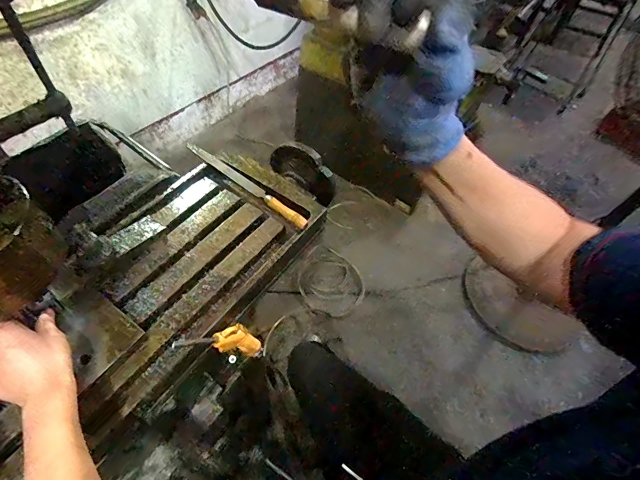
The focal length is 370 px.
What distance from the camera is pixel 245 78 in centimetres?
227.7

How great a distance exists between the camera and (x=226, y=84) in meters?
1.985

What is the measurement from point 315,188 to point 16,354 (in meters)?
0.529

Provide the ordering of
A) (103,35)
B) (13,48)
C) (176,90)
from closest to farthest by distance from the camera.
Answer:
(13,48) → (103,35) → (176,90)

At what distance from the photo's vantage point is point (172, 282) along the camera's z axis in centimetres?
49.4

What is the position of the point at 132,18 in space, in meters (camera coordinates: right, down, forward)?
(-0.765, -0.900, 1.416)

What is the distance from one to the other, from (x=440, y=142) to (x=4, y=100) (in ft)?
5.154

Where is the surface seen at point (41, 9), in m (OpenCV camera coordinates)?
(-0.951, -0.785, 1.157)

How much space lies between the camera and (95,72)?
4.667 feet

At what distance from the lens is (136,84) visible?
5.239 ft

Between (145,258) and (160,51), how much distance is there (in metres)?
1.478

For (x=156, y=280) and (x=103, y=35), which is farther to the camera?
(x=103, y=35)

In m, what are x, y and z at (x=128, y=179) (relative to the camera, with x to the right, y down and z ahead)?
(-0.315, -0.100, 0.572)

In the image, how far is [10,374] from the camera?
327mm

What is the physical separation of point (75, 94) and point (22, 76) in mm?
196

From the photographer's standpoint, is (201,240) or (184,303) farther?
(201,240)

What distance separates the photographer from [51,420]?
0.300 meters

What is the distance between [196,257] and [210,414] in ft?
0.838

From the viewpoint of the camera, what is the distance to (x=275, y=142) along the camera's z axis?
7.076 feet

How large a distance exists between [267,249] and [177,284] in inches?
5.60

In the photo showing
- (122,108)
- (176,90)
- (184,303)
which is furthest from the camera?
(176,90)

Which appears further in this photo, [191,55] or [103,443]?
[191,55]

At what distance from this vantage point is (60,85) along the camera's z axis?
1342mm
